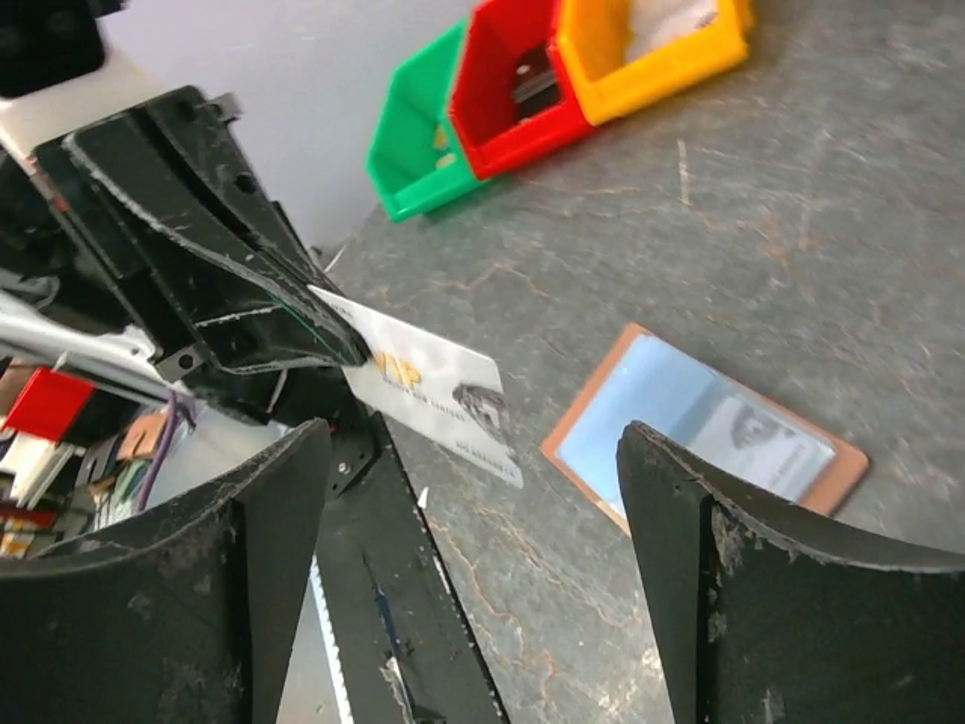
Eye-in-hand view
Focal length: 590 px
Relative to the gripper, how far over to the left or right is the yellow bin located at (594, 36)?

right: 10.0 cm

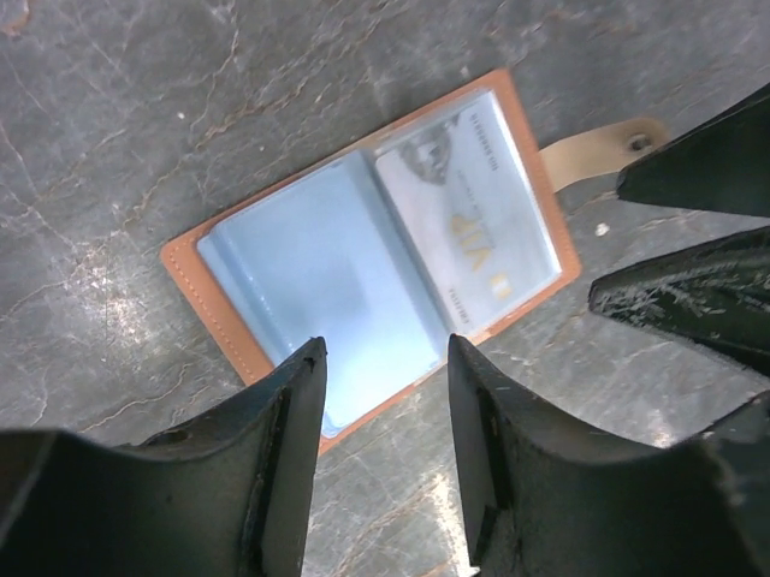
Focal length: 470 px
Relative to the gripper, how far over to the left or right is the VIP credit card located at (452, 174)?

right: 2.8 cm

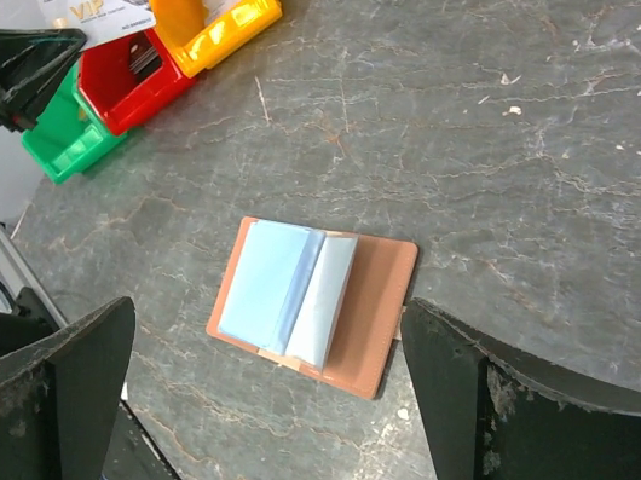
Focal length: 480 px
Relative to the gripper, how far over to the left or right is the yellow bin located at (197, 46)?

left: 6.8 cm

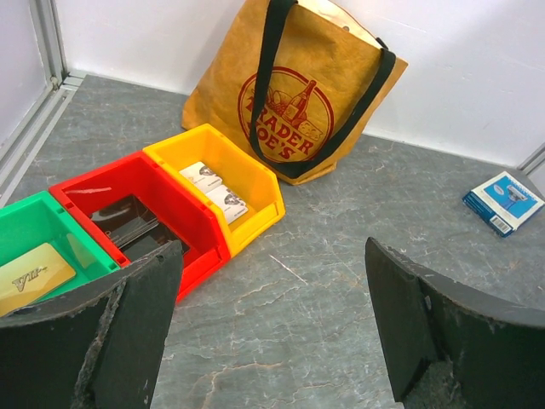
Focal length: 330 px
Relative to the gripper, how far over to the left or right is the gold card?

left: 26.5 cm

